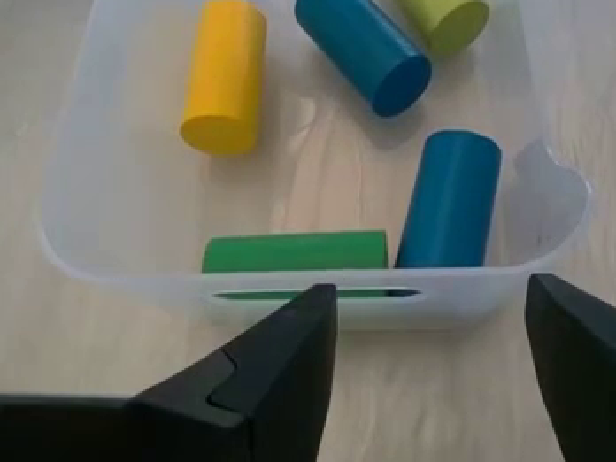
Report the depth value at the spot at pixel 199,331.

~216 mm

For this image, determine the depth of the spot at pixel 370,161.

~232 mm

What's the depth of the spot at pixel 535,236 in this frame?

~209 mm

